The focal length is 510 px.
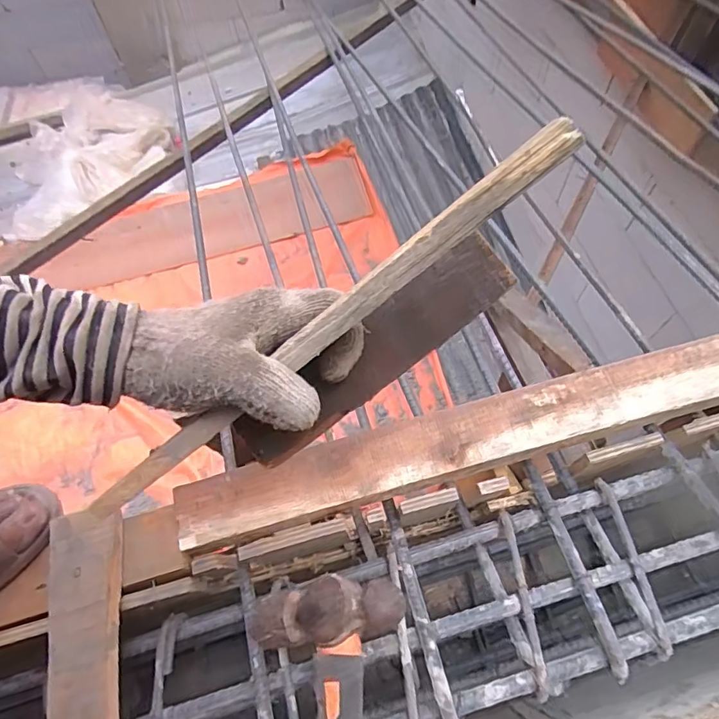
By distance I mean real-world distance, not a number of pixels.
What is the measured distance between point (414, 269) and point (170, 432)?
206.3 centimetres

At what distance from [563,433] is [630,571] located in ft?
0.415

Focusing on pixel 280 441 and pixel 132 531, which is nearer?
pixel 280 441

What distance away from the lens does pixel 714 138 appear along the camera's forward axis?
1004mm

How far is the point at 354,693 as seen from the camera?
0.341 meters

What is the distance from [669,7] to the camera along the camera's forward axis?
104.8 centimetres

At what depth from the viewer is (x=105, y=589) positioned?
40.8cm

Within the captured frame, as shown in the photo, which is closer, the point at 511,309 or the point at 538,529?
the point at 538,529

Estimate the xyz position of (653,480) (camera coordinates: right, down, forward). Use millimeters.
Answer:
(276, 114, 477)

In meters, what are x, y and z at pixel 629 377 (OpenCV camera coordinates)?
(0.245, 0.016, 0.462)

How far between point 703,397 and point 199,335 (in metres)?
0.432

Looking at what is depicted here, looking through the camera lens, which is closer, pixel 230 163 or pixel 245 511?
pixel 245 511

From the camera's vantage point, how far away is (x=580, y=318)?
175.9 centimetres

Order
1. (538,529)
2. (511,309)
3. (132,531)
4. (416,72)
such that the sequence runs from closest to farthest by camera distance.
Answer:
1. (132,531)
2. (538,529)
3. (511,309)
4. (416,72)

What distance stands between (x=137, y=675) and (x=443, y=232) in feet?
2.454

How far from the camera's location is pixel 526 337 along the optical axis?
77.0 centimetres

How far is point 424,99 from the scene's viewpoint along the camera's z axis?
7.740ft

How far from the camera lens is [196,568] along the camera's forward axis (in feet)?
1.423

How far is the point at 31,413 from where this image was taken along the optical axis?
7.109 ft

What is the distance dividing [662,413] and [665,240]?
0.264 metres

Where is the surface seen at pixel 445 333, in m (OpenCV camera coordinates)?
(0.053, -0.016, 0.312)

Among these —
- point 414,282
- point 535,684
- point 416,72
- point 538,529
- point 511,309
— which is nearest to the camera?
point 414,282

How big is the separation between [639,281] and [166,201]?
2133 mm
